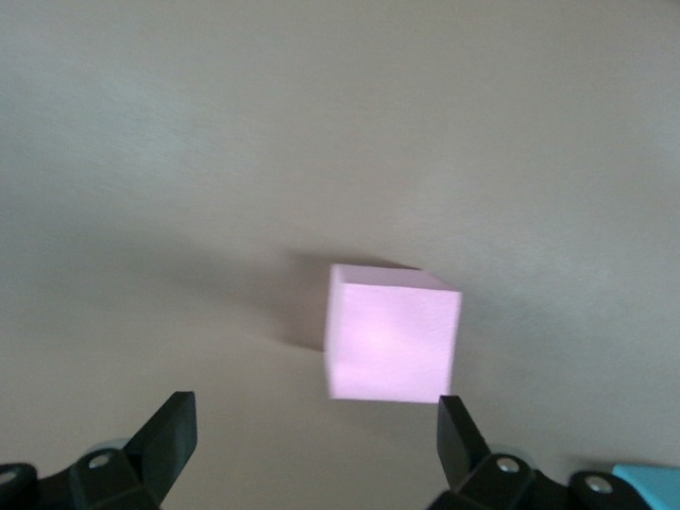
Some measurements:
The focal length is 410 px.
If a robot wrongly reported which side of the small matte purple foam cube at pixel x=393, y=318 the light blue block at pixel x=657, y=483 is on, what did it report, right or left? Return JSON. Answer: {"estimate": "left"}
If the small matte purple foam cube at pixel x=393, y=318 tows the light blue block at pixel x=657, y=483 behind it, which way is the pair heading in the image, left or right? Return JSON. Answer: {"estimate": "left"}
